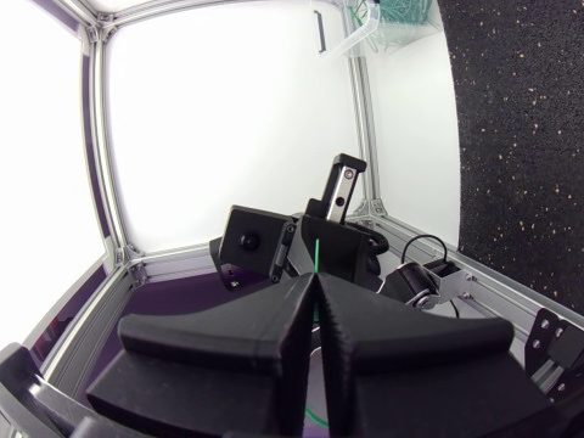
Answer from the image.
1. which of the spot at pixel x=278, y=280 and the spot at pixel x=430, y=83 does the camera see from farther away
It's the spot at pixel x=430, y=83.
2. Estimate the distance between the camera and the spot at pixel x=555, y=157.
Close to 22.3 centimetres.
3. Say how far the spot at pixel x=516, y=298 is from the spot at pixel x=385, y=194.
Estimated: 49.7 centimetres.
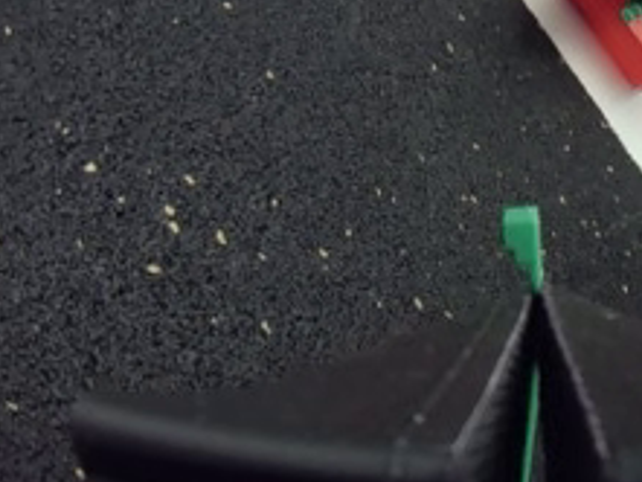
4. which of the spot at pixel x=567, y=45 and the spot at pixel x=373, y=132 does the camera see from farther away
It's the spot at pixel x=567, y=45.
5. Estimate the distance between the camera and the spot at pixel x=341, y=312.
Close to 27.8 centimetres.
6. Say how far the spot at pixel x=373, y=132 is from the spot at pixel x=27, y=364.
Estimated: 19.5 centimetres.
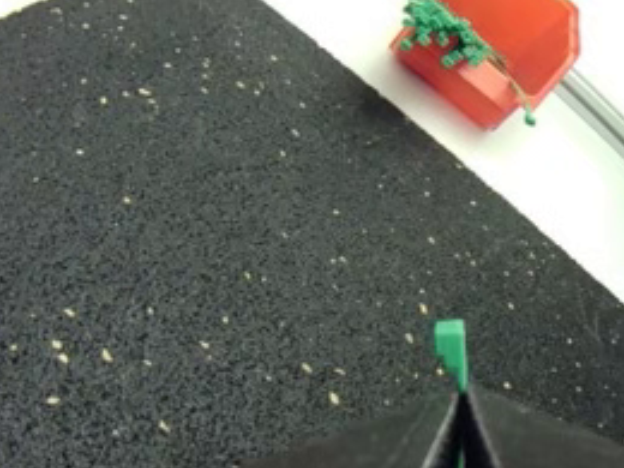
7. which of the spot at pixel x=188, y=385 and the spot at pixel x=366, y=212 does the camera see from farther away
It's the spot at pixel x=366, y=212.
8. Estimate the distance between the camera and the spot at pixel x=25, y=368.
Close to 19.9 centimetres.
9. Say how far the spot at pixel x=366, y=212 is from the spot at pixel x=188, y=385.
Estimated: 16.7 centimetres.
